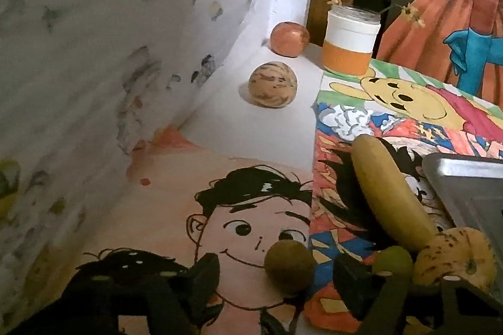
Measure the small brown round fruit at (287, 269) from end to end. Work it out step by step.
Real span ~ 2.7 cm
Edges: (273, 283), (310, 249)
Span in the image = sqrt((310 - 273)**2 + (283 - 249)**2) = 50 px
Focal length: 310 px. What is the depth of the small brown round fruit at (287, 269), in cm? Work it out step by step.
Depth = focal length * real span / span in the image = 310 * 2.7 / 50 = 16.7 cm
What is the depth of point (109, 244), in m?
0.162
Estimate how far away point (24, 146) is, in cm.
8.1
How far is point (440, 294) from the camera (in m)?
0.084
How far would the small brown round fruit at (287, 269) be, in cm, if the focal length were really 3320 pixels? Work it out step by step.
Depth = focal length * real span / span in the image = 3320 * 2.7 / 50 = 179.3 cm
